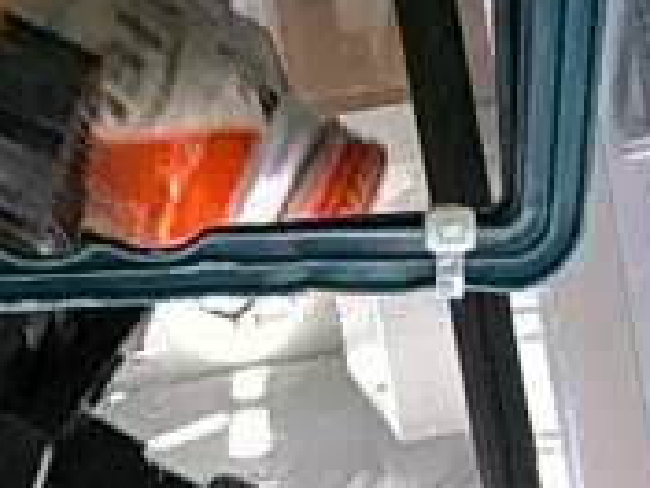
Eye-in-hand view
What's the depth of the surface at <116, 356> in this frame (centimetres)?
26.7
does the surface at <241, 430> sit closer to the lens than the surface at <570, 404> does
No
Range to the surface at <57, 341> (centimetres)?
25.7
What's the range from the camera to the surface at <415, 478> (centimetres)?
71.2
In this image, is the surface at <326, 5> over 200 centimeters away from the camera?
No
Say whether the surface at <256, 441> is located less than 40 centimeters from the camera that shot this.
No
